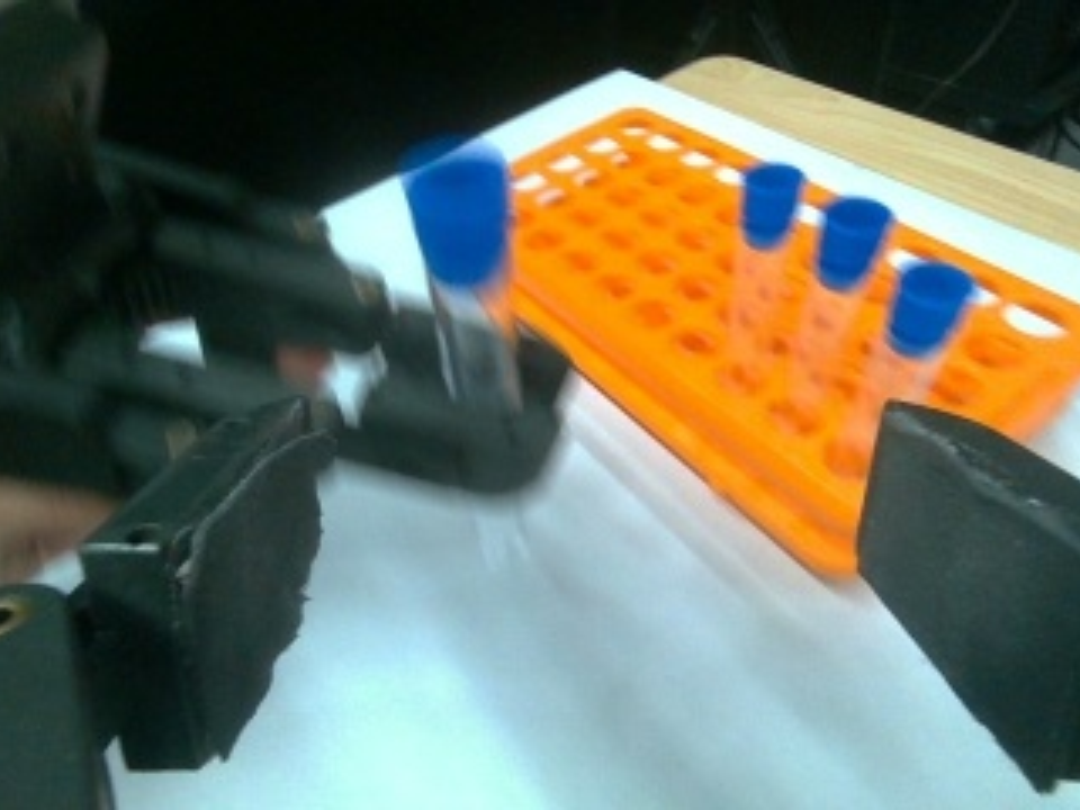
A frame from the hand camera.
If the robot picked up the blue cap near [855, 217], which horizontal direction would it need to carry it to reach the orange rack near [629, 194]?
left
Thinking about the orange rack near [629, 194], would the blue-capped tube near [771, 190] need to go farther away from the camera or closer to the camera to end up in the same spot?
farther
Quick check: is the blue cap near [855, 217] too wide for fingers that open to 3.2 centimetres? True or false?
false
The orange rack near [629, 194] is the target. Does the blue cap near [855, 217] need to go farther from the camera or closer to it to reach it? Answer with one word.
farther
